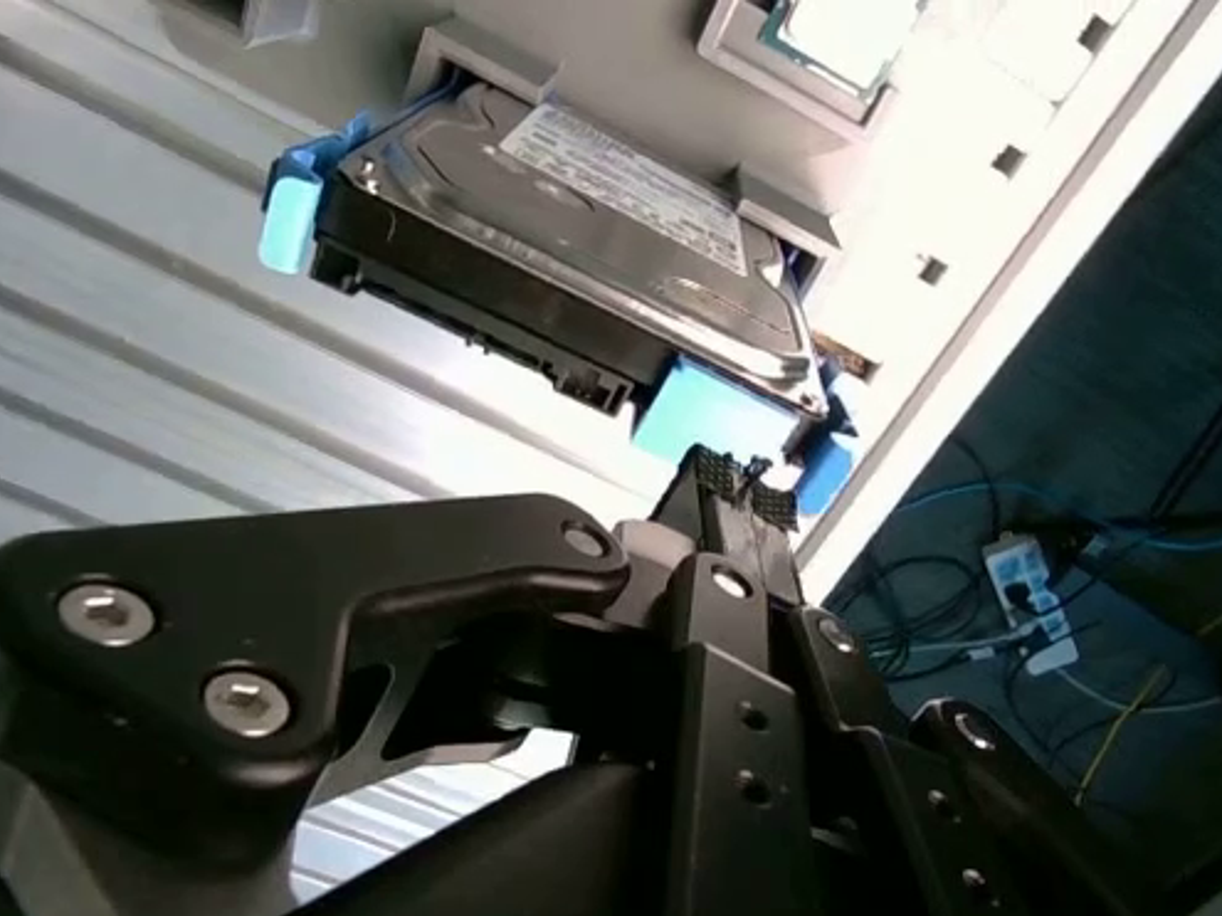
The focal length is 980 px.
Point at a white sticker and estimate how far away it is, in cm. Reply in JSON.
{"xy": [554, 141], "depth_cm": 23.7}
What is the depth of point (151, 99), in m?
0.300
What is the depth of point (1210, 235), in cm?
108.5
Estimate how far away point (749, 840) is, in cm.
7.8
